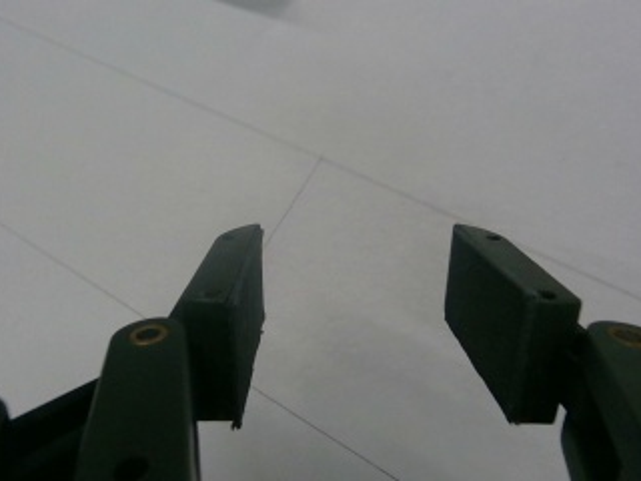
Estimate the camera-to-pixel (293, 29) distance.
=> 21.5cm
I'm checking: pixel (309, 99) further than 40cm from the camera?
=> No
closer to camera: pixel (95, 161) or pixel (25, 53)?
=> Pixel (95, 161)
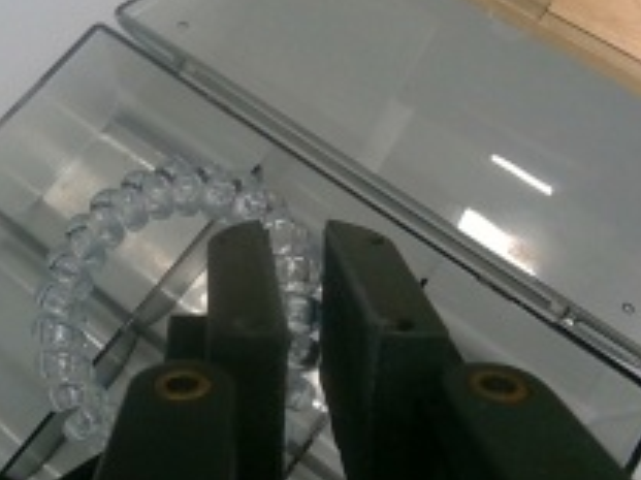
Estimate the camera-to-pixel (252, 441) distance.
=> 7.7cm
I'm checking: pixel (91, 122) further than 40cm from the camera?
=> No
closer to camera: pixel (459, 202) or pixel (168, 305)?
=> Pixel (168, 305)
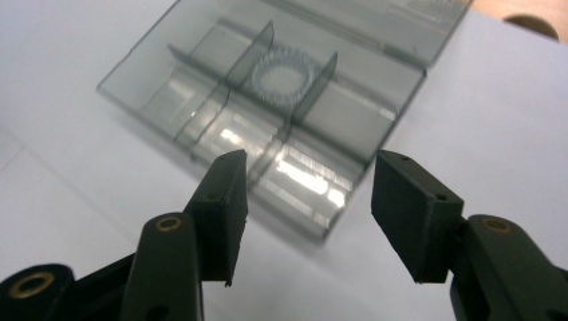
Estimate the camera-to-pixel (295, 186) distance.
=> 20.6cm
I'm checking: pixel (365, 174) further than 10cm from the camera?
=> Yes
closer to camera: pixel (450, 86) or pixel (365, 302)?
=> Pixel (365, 302)
